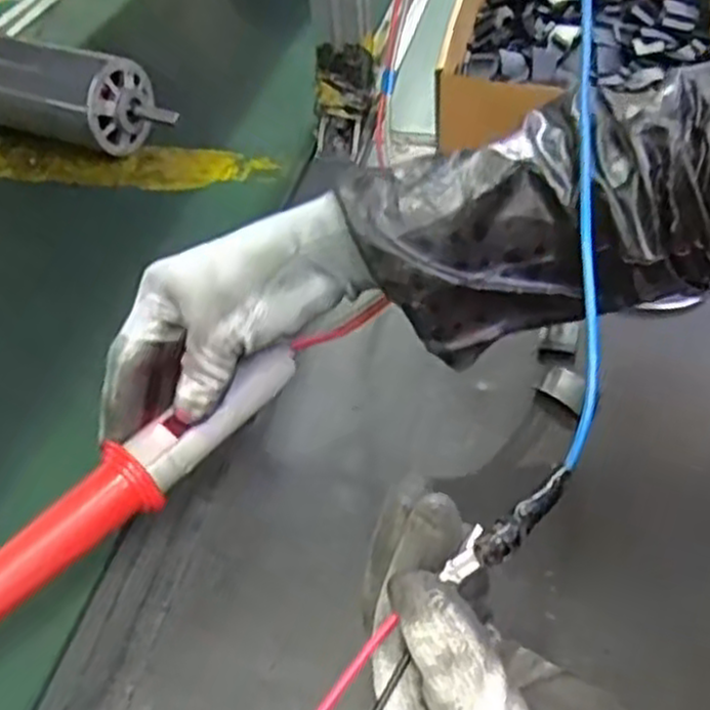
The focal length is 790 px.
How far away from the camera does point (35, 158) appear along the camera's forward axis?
2.436 ft

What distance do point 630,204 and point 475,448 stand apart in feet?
0.549

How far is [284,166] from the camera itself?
688 mm

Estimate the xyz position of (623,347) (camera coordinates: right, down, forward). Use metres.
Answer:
(0.173, -0.005, 0.502)

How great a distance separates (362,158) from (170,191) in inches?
6.56

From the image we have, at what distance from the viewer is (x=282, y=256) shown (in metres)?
0.374

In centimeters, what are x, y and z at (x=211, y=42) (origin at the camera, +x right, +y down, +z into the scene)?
(-16.5, -36.2, 94.4)

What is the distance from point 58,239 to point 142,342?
0.991ft

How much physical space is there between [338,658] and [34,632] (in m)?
0.152

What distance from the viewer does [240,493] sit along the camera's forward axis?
0.452 meters

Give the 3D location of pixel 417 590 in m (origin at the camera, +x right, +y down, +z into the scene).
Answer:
(0.020, 0.074, 0.247)

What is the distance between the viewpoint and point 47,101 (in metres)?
0.711

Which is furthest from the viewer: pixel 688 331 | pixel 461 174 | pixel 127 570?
pixel 688 331

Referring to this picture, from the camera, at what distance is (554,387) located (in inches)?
18.87

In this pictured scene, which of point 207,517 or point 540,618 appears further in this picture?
point 207,517

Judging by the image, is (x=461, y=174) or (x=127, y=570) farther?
(x=127, y=570)

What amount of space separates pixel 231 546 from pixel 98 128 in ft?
1.427

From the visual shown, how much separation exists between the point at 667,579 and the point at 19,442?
387 mm

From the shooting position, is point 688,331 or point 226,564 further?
point 688,331

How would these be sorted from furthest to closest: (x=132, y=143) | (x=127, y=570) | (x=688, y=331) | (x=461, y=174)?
(x=132, y=143) → (x=688, y=331) → (x=127, y=570) → (x=461, y=174)

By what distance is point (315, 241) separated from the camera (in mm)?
374

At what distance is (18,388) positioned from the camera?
53.4 centimetres

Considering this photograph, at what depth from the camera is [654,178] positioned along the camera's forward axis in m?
0.357
